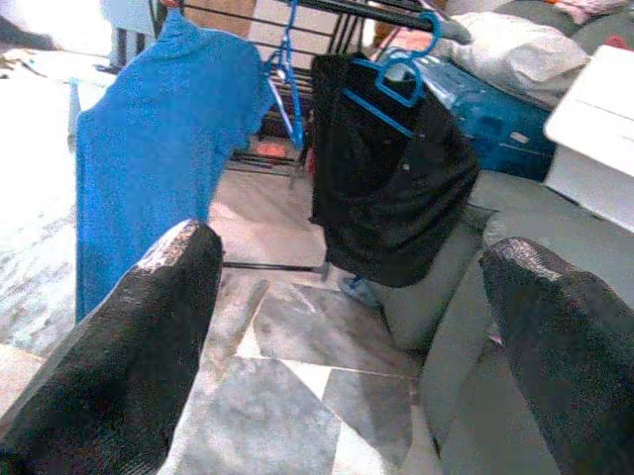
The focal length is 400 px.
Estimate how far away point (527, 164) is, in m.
0.95
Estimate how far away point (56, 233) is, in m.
1.20
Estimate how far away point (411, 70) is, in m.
0.68
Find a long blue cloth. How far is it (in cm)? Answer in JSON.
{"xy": [157, 141], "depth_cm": 53.3}
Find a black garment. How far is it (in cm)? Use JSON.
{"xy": [567, 327], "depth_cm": 7.1}
